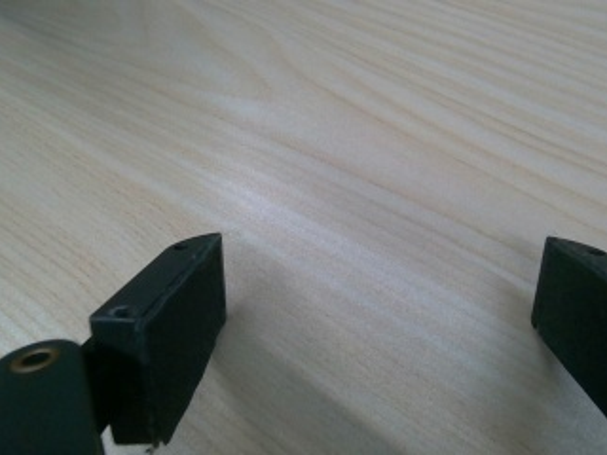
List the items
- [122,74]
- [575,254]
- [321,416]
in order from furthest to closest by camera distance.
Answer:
[122,74] > [321,416] > [575,254]

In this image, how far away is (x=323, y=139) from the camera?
5.20 inches

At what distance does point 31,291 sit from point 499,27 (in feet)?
0.590

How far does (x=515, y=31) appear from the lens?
15.2cm

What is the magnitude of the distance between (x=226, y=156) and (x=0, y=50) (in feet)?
0.343

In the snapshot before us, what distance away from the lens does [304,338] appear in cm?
10.2

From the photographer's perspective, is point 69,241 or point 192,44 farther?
point 192,44

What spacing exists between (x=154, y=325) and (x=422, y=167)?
3.58 inches

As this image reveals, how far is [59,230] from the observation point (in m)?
0.122

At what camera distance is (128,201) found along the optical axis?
0.126 metres

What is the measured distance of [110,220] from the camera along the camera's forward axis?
0.403 feet

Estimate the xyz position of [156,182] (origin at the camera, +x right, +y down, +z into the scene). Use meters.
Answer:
(-0.044, -0.013, 0.128)

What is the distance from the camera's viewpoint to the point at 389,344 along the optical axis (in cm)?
9.9

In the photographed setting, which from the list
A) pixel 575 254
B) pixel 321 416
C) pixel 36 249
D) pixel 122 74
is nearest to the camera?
pixel 575 254

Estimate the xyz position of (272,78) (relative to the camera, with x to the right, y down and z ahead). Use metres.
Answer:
(-0.011, -0.053, 0.148)

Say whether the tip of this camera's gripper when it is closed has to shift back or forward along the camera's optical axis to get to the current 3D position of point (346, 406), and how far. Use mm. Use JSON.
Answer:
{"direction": "back", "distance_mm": 18}

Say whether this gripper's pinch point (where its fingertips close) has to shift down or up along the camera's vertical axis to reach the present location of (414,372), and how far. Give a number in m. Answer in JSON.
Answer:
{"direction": "down", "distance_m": 0.028}

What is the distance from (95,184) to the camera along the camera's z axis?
0.130 m

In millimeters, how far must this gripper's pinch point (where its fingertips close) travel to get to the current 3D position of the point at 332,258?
11

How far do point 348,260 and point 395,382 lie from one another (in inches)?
1.30

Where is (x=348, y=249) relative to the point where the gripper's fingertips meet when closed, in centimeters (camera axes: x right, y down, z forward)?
(-0.6, -0.1, 0.1)

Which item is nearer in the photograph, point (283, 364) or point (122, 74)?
point (283, 364)

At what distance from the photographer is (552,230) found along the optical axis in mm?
110

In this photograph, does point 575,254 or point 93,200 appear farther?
point 93,200

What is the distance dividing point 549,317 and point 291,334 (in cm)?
5.8

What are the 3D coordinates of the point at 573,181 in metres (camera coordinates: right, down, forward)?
(0.082, -0.014, 0.117)

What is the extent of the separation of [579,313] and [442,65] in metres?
0.106
